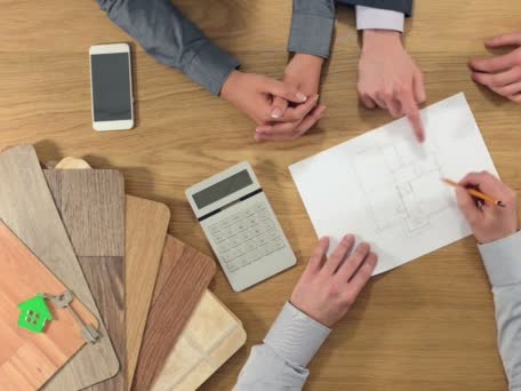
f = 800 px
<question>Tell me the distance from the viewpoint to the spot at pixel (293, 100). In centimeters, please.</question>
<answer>123.5</answer>
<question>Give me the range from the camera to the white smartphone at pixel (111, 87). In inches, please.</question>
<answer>50.2</answer>
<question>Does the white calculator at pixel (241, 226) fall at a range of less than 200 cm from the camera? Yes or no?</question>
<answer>Yes.</answer>
